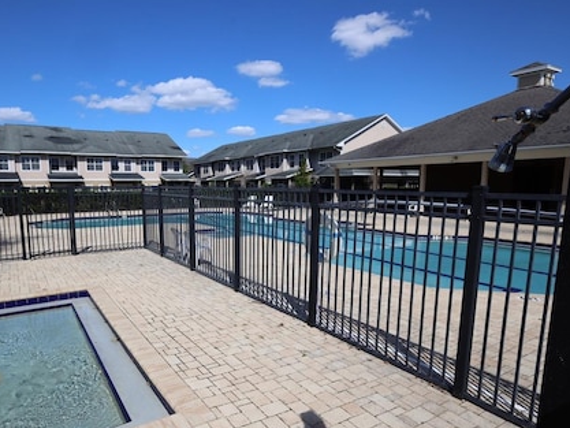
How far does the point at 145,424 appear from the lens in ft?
10.3

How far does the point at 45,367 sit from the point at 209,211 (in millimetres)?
4146

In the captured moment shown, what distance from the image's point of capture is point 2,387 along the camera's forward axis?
4.20m

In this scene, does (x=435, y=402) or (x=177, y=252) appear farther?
(x=177, y=252)

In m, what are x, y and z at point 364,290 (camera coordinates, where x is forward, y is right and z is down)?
(7.57, 1.39, 1.41)

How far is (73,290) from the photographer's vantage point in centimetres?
708

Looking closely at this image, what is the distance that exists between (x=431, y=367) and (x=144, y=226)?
32.6 ft

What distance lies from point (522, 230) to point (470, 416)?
14.6m

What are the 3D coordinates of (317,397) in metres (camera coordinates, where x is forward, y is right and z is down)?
(3.74, 0.29, 1.70)

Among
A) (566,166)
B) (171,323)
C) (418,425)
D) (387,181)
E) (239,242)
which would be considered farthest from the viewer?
(387,181)

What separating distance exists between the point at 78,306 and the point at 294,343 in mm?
4087

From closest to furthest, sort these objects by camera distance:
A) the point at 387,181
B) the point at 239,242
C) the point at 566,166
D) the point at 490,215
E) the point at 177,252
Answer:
the point at 490,215 < the point at 239,242 < the point at 177,252 < the point at 566,166 < the point at 387,181

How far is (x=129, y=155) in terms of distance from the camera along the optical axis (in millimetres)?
40974

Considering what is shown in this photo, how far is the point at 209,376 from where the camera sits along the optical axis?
4014mm

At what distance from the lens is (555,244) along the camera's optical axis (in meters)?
3.18

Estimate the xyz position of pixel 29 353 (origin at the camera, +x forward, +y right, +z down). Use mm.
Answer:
(5046, -3529, 1923)

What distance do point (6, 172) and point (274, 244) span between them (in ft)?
124

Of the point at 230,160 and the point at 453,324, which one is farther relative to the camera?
the point at 230,160

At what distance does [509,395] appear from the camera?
3.95 meters

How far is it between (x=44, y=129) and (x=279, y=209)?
42551 mm

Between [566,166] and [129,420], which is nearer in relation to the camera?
[129,420]

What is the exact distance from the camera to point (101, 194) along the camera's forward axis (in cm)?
1154

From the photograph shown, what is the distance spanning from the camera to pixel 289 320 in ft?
18.9
